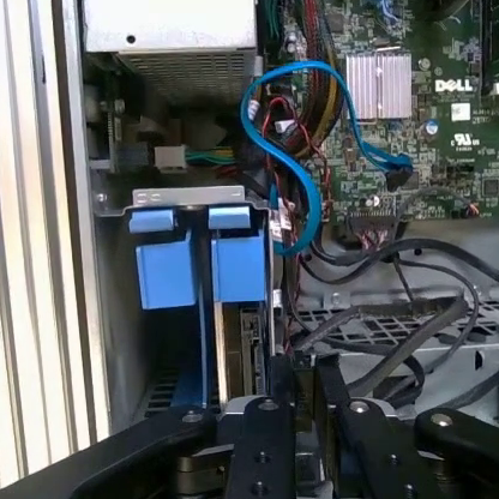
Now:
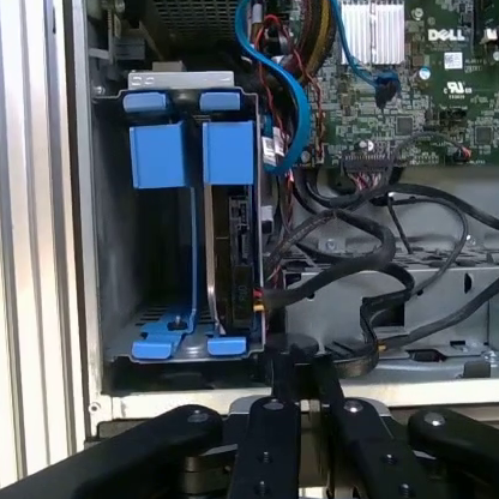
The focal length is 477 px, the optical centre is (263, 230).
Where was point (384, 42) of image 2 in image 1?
[390, 96]
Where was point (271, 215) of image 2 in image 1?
[279, 298]
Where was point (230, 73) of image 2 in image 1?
[240, 188]
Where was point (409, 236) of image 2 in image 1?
[414, 288]
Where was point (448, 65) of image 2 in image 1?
[455, 117]
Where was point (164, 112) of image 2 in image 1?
[172, 231]
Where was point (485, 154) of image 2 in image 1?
[492, 206]
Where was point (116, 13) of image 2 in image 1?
[117, 115]
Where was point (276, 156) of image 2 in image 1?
[282, 231]
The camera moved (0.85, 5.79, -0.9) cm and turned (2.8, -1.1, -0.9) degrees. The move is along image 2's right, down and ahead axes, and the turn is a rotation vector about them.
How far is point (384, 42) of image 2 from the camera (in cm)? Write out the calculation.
Match in image 1: (390, 96)
Lens distortion: small
With the camera's turn undone = (390, 96) rotated by (-2.8, 1.1, 0.9) degrees = (400, 122)
Shift in y = 122 - 42 = 80 px
Pixels from centre = 122 - 230 = -108 px
Depth = (focal length · move down - pixels from centre · move ahead) / shift = (477 · 5.79 - (-108) · (-0.9)) / 80 = (2761.83 - 97.2) / 80 = 2664.63 / 80 = 33.3 cm
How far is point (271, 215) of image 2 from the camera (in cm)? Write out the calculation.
Match in image 1: (279, 298)
Lens distortion: small
With the camera's turn undone = (279, 298) rotated by (-2.8, 1.1, 0.9) degrees = (287, 322)
Shift in y = 322 - 215 = 107 px
Pixels from centre = 322 - 230 = 92 px
Depth = (focal length · move down - pixels from centre · move ahead) / shift = (477 · 5.79 - 92 · (-0.9)) / 107 = (2761.83 - (-82.8)) / 107 = 2844.63 / 107 = 26.6 cm
